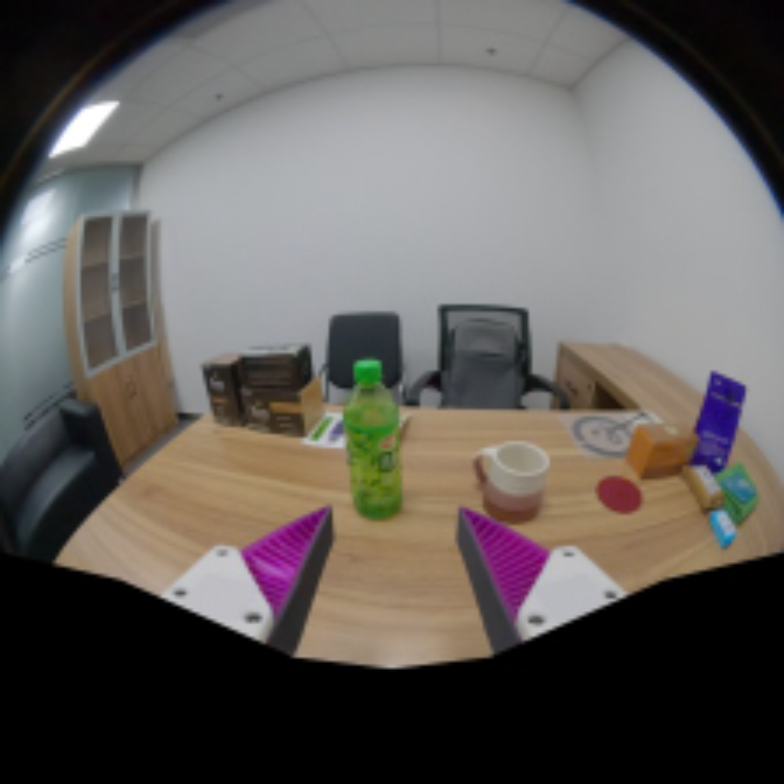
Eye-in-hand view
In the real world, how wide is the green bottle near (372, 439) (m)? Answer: 0.069 meters
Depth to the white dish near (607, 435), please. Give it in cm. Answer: 57.4 centimeters
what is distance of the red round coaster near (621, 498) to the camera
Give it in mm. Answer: 400 millimeters
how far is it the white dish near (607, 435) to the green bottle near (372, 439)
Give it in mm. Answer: 555 millimeters
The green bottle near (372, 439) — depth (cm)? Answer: 38.6 centimeters
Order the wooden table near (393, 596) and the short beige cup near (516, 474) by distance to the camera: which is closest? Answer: the wooden table
